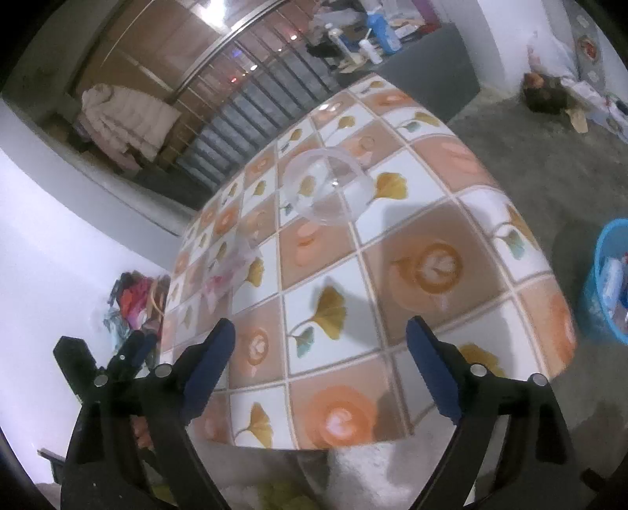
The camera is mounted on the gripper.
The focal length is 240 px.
can see the wrapper:
Y
camera-to-surface at x=475, y=146 distance:
27.9 inches
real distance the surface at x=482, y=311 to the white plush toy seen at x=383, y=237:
No white plush toy in this image
